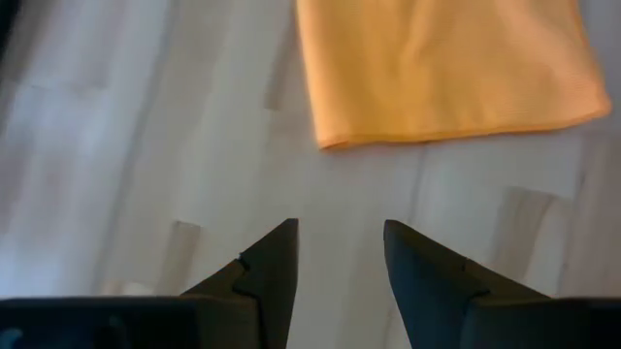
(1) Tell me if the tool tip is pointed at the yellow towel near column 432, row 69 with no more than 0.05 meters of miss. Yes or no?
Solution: no
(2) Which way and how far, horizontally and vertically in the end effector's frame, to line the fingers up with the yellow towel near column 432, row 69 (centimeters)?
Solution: right 7.3 centimeters and up 5.2 centimeters
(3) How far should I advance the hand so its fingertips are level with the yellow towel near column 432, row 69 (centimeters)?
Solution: 13.6 centimeters
